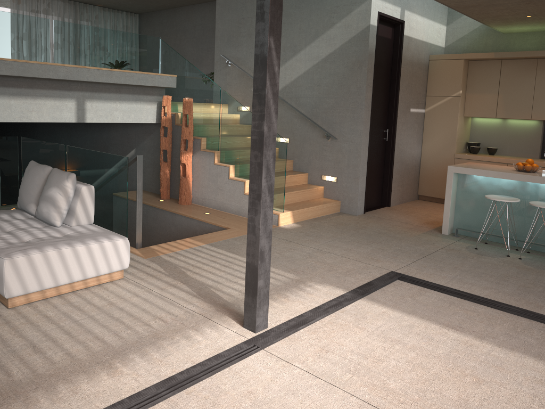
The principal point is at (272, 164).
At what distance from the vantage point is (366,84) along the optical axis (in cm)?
678

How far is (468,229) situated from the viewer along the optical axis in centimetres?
608

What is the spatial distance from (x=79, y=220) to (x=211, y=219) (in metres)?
2.28

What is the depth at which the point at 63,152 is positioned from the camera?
223 inches

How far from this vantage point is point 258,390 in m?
2.61

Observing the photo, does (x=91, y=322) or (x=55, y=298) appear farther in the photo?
(x=55, y=298)

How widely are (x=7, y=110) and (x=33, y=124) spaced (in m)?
5.79

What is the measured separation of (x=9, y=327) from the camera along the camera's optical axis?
10.3 ft

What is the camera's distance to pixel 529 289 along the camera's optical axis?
4.30 m

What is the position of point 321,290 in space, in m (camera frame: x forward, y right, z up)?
(4.04, 0.42, -1.08)

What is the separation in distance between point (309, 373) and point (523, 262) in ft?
11.1

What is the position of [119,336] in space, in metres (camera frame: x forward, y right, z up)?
(3.10, -1.01, -1.13)

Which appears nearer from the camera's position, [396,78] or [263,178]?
[263,178]

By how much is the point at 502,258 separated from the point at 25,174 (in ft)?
16.9

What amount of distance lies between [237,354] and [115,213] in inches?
99.9

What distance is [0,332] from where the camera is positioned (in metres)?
3.08

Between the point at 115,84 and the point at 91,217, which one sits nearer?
the point at 91,217

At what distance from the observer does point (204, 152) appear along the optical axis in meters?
7.06

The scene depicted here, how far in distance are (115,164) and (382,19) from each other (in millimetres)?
4535

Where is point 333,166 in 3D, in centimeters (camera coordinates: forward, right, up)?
(722, 94, -2)

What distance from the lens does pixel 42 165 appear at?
463 centimetres

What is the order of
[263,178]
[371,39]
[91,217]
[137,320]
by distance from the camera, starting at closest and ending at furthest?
1. [263,178]
2. [137,320]
3. [91,217]
4. [371,39]

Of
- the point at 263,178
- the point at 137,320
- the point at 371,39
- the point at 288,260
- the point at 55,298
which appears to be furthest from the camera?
the point at 371,39
